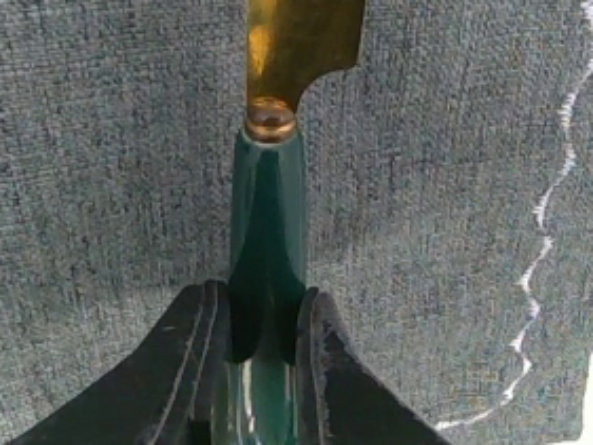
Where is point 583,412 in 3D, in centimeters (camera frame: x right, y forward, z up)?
(7.7, 22.2, -5.1)

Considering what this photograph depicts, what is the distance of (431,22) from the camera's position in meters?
0.14

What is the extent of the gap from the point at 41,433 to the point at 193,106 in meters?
0.07

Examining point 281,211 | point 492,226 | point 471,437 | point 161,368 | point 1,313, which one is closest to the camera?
point 161,368

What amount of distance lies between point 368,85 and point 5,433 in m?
0.10

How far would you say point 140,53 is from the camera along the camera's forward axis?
4.97 inches

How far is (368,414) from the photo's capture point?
88mm

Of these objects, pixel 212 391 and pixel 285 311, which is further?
pixel 285 311

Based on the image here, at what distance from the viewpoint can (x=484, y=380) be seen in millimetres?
199

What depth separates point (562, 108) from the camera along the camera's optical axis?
6.23 inches

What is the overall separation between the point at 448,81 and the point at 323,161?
0.086ft

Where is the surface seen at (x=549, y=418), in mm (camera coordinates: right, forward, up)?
(66, 218, -51)

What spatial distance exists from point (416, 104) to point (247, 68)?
0.132ft

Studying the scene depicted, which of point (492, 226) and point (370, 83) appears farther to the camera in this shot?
point (492, 226)

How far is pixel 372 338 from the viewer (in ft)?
0.59

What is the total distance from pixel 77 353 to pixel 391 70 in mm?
79

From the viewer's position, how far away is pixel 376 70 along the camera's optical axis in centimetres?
14.1

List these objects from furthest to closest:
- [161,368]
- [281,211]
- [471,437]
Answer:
[471,437] > [281,211] > [161,368]

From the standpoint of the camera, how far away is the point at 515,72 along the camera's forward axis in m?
0.15

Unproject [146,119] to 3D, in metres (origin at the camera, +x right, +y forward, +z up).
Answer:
(-0.024, 0.133, 0.017)

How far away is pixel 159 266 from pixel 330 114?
4.1cm

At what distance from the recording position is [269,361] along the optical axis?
141 mm
